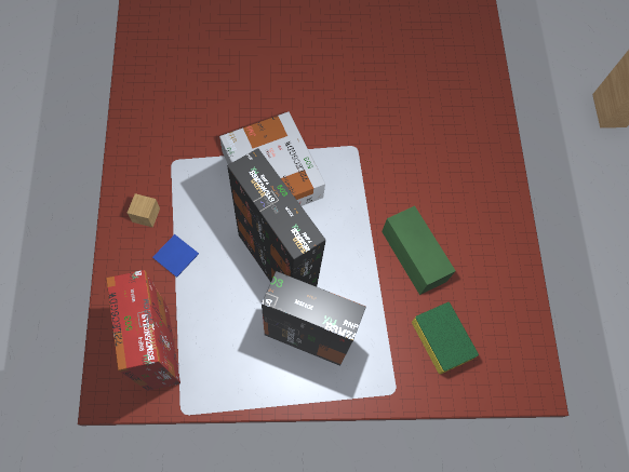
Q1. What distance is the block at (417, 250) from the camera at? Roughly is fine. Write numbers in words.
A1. one hundred twelve centimetres

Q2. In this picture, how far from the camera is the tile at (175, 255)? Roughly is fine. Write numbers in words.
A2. one hundred fifteen centimetres

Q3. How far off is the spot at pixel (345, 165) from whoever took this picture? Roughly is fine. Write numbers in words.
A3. one hundred twenty-six centimetres

